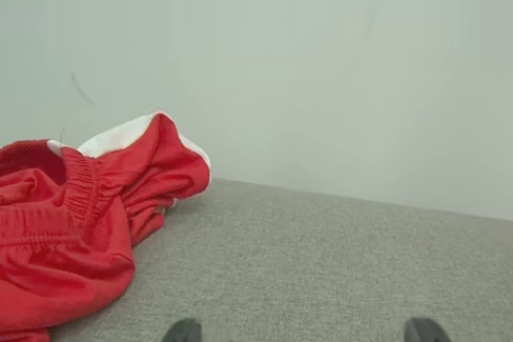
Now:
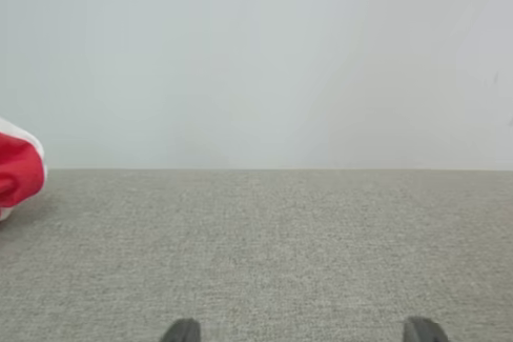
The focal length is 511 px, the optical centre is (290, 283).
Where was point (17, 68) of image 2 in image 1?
[164, 89]
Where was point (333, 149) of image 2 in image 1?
[407, 189]
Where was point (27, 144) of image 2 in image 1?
[200, 157]
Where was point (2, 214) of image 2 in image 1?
[173, 203]
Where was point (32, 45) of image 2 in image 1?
[179, 73]
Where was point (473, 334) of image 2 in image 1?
[500, 331]
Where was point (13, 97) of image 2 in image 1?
[156, 110]
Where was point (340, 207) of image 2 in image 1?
[413, 235]
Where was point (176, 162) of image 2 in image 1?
[274, 181]
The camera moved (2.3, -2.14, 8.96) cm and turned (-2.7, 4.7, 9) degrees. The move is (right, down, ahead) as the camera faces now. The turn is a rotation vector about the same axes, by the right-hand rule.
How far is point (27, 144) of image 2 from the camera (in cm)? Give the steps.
Match in image 1: (200, 157)
Lens distortion: small
Corrected for the turn = (200, 157) rotated by (2.7, -4.7, -9) degrees = (134, 148)
Parallax in x = 134 − 27 = 107 px
Pixels from centre = 134 − 290 = -156 px
Depth = (focal length × move right − pixels from centre × move ahead) ÷ parallax = (511 × 2.3 − (-156) × 8.96) ÷ 107 = (1175.3 − (-1397.76)) ÷ 107 = 2573.06 ÷ 107 = 24.0 cm
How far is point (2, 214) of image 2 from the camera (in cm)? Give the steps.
Match in image 1: (173, 203)
Lens distortion: small
Corrected for the turn = (173, 203) rotated by (2.7, -4.7, -9) degrees = (114, 199)
Parallax in x = 114 − 2 = 112 px
Pixels from centre = 114 − 290 = -176 px
Depth = (focal length × move right − pixels from centre × move ahead) ÷ parallax = (511 × 2.3 − (-176) × 8.96) ÷ 112 = (1175.3 − (-1576.96)) ÷ 112 = 2752.26 ÷ 112 = 24.6 cm
